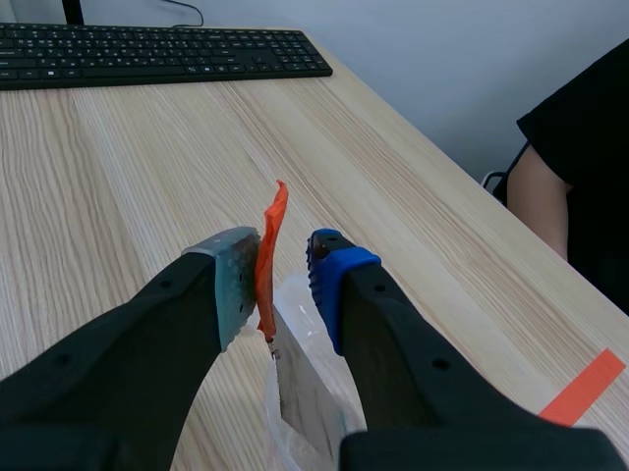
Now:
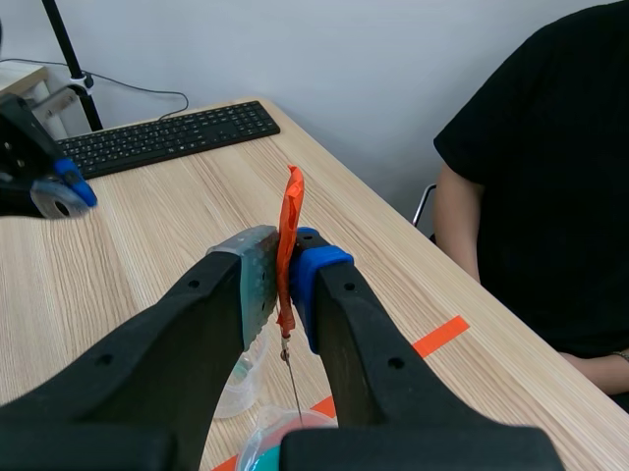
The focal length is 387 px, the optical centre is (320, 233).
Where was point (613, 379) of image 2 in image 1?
out of view
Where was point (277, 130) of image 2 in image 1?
[329, 72]
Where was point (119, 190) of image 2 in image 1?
[116, 111]
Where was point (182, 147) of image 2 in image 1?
[207, 69]
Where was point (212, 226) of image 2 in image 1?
[259, 181]
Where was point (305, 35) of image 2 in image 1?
out of view
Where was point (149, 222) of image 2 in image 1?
[165, 162]
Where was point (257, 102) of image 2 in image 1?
[300, 33]
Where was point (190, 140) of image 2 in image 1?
[217, 62]
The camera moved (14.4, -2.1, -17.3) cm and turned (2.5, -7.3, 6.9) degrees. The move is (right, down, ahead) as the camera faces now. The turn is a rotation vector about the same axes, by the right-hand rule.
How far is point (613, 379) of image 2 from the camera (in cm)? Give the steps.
Same point in image 1: out of view, so can't triangulate
Depth by eye ≈ 56.2 cm
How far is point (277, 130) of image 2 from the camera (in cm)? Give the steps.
Same point in image 1: (329, 72)
Lens distortion: small
Corrected for the turn = (329, 72) rotated by (-2.5, 7.3, -6.9) degrees = (360, 87)
Disparity in x = 360 − 277 = 83 px
Pixels from centre = 360 − 320 = 40 px
Depth = (focal length × move right − pixels from centre × move ahead) ÷ disparity = (387 × 14.4 − 40 × (-17.3)) ÷ 83 = (5572.8 − (-692)) ÷ 83 = 6264.8 ÷ 83 = 75.5 cm
